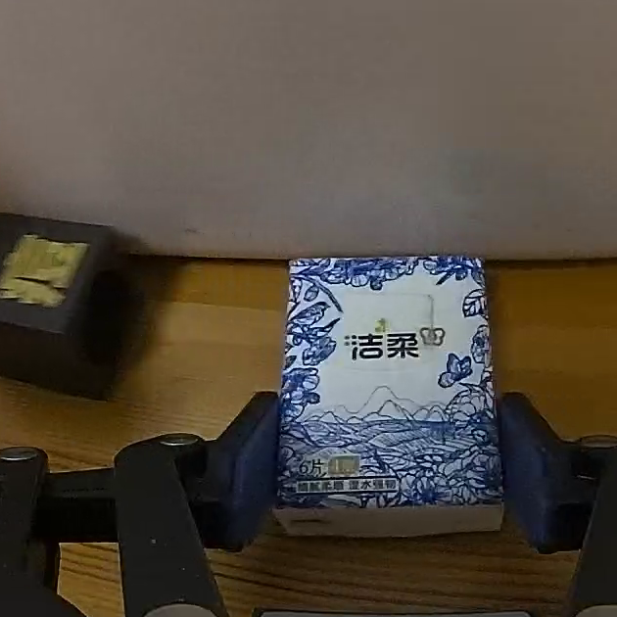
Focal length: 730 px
**Question:** From the camera's view, to reach the gold label, which way must the blue-and-white tissue pack travel horizontally?
**Answer:** left

**Question:** Find the beige tub near (308, 23) in the image. Is the gold label to the right or left of it?
**Answer:** left

**Question:** Is the blue-and-white tissue pack too wide for the jaws at an opening of 2 centimetres?
**Answer:** Yes.

**Question:** Up or down in the image: which way must the beige tub near (308, 23) move to reach the gold label?
**Answer:** down

**Question:** Which way does the beige tub near (308, 23) have to go in the picture to reach the blue-and-white tissue pack? Up or down?
**Answer:** down

